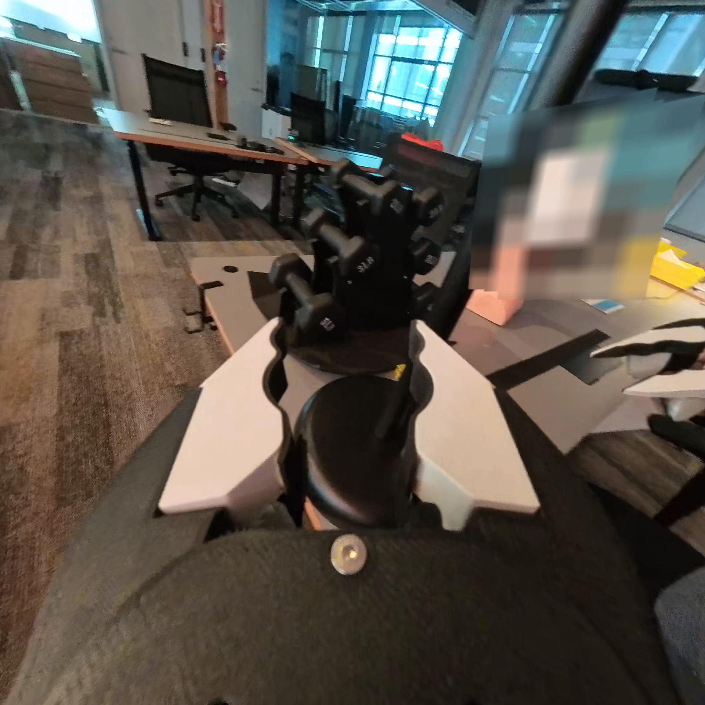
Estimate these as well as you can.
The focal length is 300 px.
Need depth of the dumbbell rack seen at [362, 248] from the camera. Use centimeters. Roughly 43.4 centimetres from the viewpoint.
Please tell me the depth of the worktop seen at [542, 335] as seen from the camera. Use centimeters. I'd estimate 82.8 centimetres.
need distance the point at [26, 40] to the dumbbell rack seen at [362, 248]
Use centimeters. Close to 622.8 centimetres.
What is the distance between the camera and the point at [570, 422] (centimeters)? It's roughly 56.8 centimetres from the lens.
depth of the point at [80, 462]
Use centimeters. Around 94.6 centimetres.
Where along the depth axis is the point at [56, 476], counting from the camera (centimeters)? 90.2 centimetres from the camera.
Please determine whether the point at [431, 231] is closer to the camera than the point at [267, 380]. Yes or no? no
